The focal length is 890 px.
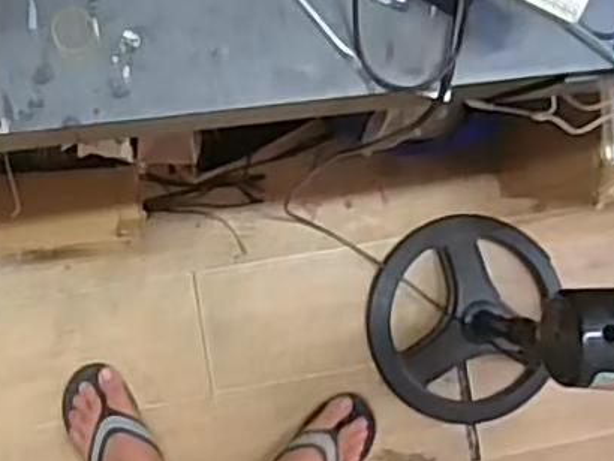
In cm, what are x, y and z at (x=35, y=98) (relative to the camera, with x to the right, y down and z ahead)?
(-17.3, -8.4, 56.0)

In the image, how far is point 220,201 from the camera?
4.427 feet

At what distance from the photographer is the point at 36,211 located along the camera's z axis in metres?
1.048

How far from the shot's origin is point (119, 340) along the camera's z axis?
1.329 m

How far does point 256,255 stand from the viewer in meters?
1.369

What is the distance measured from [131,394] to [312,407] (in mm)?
279

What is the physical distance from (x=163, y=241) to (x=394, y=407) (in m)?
0.443

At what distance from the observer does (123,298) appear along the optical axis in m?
1.327

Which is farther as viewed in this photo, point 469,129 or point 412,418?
point 412,418

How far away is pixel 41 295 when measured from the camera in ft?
4.279

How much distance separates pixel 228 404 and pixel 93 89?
86.9cm

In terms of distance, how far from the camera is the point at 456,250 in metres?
1.395

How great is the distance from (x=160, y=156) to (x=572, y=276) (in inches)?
30.34

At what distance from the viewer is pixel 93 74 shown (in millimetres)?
567

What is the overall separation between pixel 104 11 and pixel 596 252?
1103 mm

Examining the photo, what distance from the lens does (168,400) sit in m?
1.338

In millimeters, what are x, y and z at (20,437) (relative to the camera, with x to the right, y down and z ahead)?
(-422, 305, 1295)

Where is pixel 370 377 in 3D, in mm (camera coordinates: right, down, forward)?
(98, 229, 1392)

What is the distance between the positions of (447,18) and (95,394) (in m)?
0.869

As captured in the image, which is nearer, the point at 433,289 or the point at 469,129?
the point at 469,129
